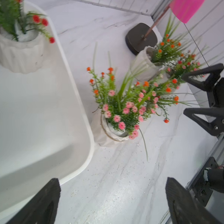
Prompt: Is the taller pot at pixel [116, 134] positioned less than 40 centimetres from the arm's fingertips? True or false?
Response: True.

